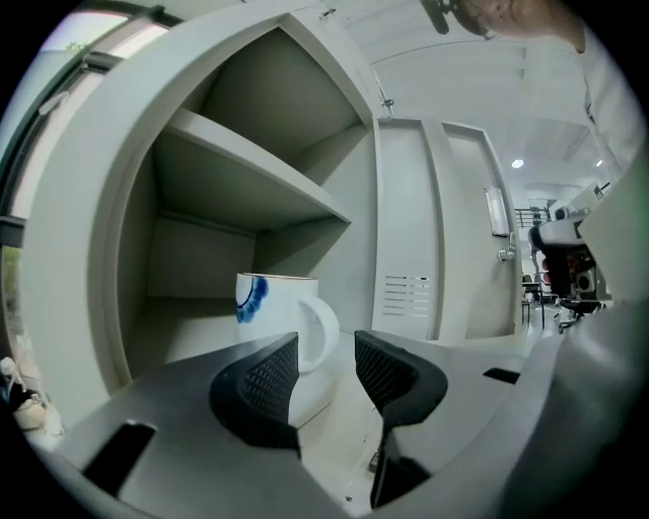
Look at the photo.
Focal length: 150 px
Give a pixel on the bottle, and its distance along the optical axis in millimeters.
This photo doesn't show any bottle.
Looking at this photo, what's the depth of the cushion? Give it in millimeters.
I can't answer that: there isn't a cushion in the photo.
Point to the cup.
<273, 305>
